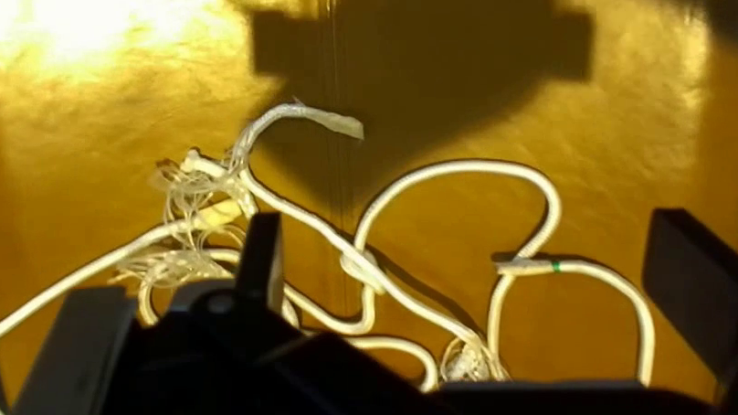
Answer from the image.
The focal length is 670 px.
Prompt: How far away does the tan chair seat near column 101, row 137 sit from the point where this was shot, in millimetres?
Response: 356 millimetres

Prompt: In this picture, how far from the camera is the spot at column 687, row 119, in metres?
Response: 0.342 metres

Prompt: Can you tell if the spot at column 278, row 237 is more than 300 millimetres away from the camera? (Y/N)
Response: N

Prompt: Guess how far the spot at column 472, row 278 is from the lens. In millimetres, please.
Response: 381 millimetres

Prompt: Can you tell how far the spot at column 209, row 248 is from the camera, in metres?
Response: 0.378 metres

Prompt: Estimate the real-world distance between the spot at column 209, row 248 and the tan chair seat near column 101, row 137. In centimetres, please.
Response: 8.4 centimetres

